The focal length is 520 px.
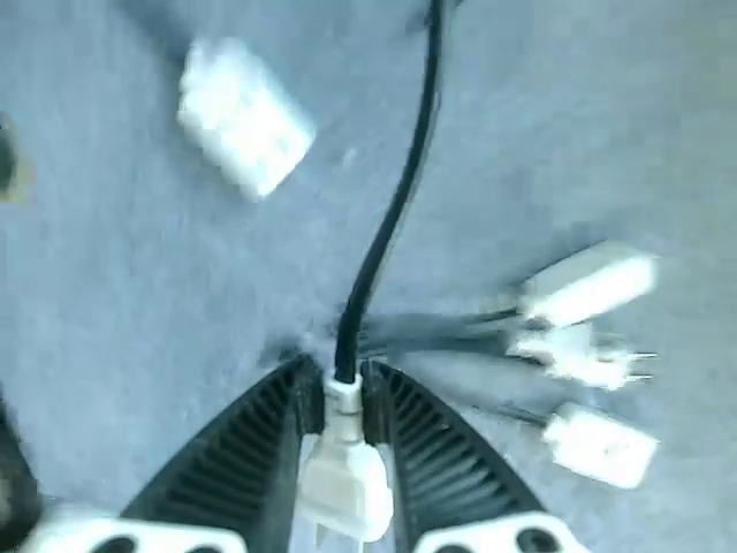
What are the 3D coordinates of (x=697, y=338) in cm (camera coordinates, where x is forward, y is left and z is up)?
(28.4, -17.1, -3.3)

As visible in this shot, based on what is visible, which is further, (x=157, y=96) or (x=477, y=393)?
(x=477, y=393)

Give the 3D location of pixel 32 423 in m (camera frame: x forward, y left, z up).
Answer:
(0.239, 0.160, -0.067)

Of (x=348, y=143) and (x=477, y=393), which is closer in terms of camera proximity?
(x=348, y=143)

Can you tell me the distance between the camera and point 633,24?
237mm

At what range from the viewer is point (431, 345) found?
261 mm

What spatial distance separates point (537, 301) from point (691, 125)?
11.4 cm

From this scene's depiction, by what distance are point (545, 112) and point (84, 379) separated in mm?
245

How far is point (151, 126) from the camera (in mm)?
219

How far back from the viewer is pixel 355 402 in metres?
0.12

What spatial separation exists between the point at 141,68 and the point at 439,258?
0.501ft

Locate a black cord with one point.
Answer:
(343, 462)

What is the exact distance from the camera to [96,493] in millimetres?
249

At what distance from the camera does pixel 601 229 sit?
261mm

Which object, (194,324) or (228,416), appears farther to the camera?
(194,324)

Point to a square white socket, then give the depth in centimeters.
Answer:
[599,442], 26.6 centimeters

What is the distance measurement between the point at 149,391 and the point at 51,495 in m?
0.07

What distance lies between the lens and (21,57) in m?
0.21

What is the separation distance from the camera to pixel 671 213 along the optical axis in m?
0.26
